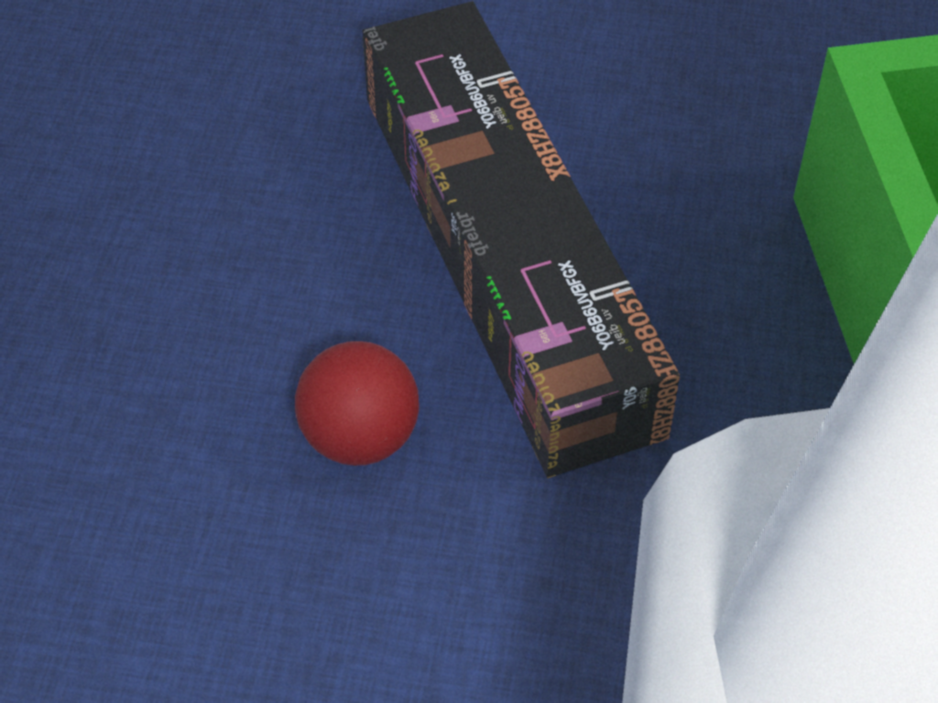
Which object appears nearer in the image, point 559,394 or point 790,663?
point 790,663

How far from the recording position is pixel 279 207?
627 mm

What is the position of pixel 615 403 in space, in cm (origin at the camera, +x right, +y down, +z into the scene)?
(4.5, 1.6, 53.7)

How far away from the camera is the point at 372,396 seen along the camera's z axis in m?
0.533

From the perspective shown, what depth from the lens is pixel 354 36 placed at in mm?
680

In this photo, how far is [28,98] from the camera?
0.660 m

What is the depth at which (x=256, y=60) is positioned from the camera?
2.203ft

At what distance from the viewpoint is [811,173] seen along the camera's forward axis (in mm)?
605

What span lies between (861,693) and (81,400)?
0.371 metres

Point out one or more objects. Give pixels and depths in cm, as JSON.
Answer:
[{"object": "ball", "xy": [356, 403], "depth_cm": 53.2}]

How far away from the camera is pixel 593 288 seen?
0.557m

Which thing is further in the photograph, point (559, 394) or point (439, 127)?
point (439, 127)

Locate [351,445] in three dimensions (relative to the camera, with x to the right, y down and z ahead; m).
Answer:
(-0.037, 0.029, 0.537)

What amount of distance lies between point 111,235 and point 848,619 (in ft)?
1.369

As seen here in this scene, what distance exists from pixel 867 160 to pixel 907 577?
329mm

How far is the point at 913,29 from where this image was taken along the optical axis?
0.682 m

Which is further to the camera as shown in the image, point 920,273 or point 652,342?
point 652,342

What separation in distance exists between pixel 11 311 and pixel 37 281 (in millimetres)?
15
